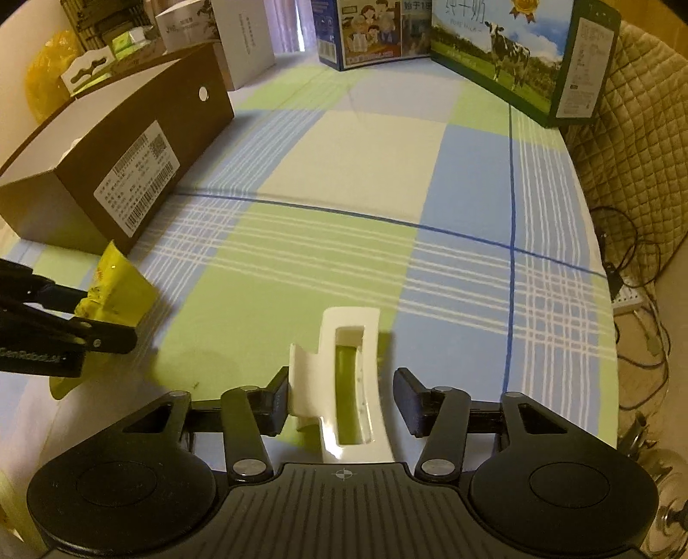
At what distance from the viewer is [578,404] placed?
0.15 metres

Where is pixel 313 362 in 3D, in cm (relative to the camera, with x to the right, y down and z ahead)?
(-1.3, 2.8, 13.6)

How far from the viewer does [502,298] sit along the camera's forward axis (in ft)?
0.63

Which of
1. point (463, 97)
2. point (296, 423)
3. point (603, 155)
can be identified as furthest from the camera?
point (603, 155)

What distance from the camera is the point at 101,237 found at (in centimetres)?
21.8

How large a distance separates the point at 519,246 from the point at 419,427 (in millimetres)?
177

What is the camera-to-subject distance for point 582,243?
0.21m

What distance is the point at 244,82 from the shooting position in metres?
0.43

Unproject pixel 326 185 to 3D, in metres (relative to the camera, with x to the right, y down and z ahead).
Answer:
(-0.014, -0.095, 0.263)

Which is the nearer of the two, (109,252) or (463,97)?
(109,252)

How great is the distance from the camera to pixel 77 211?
18.9cm

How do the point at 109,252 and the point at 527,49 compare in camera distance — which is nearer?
the point at 109,252

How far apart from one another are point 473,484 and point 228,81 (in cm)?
55.6

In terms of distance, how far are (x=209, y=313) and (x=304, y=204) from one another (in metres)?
0.12

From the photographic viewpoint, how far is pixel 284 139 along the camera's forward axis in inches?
12.30

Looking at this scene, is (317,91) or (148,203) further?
(317,91)

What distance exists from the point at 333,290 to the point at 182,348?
10.8 centimetres

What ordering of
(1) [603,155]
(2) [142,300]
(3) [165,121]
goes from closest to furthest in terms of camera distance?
(2) [142,300], (3) [165,121], (1) [603,155]

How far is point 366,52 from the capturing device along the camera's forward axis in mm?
401

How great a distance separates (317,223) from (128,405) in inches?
7.51

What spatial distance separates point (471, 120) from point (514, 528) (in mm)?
384

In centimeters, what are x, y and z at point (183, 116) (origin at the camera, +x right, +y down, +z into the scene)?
(-16.6, -18.8, 26.8)

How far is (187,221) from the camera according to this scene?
10.22 inches
